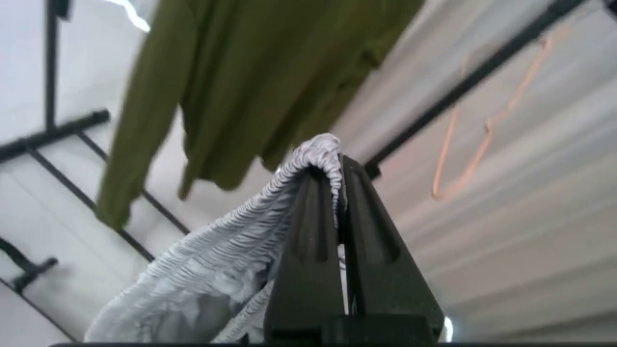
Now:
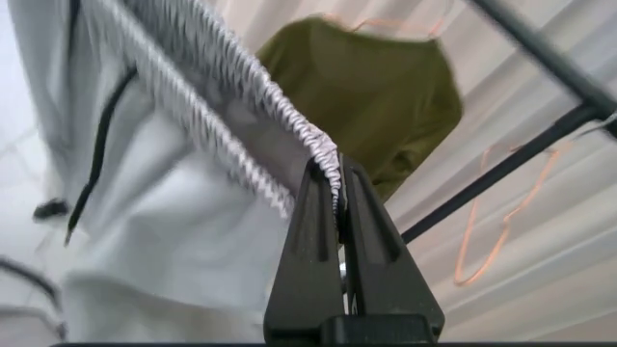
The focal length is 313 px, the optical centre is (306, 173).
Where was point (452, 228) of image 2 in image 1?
[428, 152]
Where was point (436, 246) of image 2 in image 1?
[411, 170]
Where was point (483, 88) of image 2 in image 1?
out of view
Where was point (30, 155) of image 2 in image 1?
out of view
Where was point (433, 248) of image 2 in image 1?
[408, 174]
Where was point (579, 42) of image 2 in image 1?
out of view
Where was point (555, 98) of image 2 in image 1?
out of view
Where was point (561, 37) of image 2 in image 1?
out of view
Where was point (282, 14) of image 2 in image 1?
out of view
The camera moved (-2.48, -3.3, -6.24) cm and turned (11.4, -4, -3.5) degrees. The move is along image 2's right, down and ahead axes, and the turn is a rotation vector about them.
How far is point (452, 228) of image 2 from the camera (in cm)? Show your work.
In image 1: (428, 152)
Lens distortion: small
Corrected for the turn = (428, 152) rotated by (-11.4, 4, 3.5) degrees = (454, 223)
Disparity in y = 223 - 228 = -5 px, too small to triangulate
Depth ≈ 118.1 cm
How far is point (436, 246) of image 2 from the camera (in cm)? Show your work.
In image 1: (411, 170)
Lens distortion: small
Corrected for the turn = (411, 170) rotated by (-11.4, 4, 3.5) degrees = (436, 241)
Disparity in y = 241 - 246 = -5 px, too small to triangulate
Depth ≈ 123.6 cm
